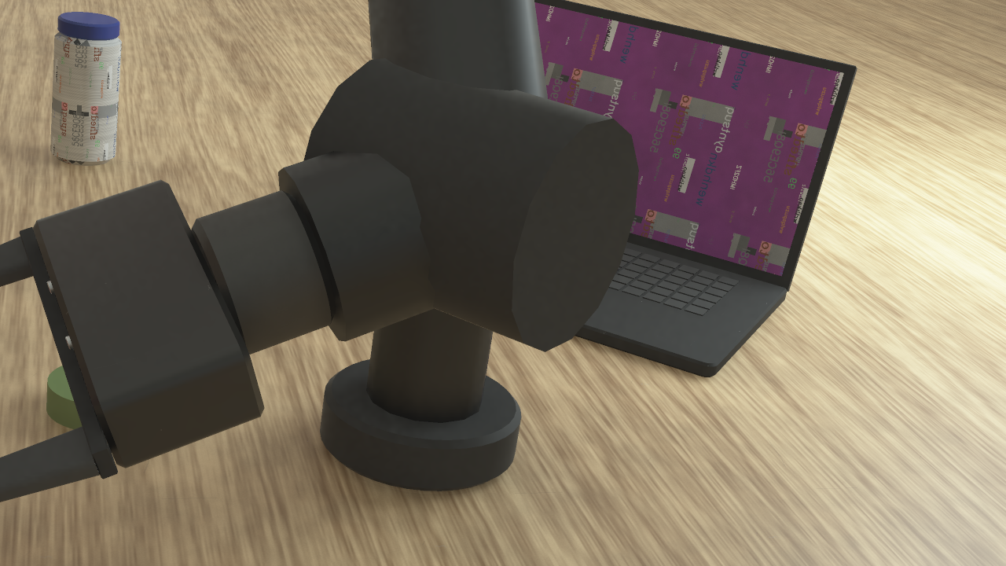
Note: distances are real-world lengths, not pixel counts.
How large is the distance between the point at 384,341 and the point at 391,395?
0.034 m

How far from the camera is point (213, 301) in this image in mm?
508

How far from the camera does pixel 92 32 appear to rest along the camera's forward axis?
127.1 cm

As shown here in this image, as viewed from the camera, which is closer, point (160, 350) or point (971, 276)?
point (160, 350)

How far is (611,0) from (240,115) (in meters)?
1.403

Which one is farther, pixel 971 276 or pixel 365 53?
pixel 365 53

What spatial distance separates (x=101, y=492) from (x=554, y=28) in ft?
2.414

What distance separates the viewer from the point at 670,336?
43.44 inches

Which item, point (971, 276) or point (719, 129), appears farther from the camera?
point (971, 276)

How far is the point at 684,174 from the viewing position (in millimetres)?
1297

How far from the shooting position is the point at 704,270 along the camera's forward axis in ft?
4.165

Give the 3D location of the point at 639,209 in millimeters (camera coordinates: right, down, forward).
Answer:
(129, -70, 1310)

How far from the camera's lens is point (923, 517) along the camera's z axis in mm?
904

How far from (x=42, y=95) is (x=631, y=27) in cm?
66.1

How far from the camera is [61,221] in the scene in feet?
1.803

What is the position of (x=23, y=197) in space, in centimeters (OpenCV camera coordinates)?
(-42.0, -7.5, 121.1)

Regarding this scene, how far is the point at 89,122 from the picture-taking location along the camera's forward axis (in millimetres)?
1299
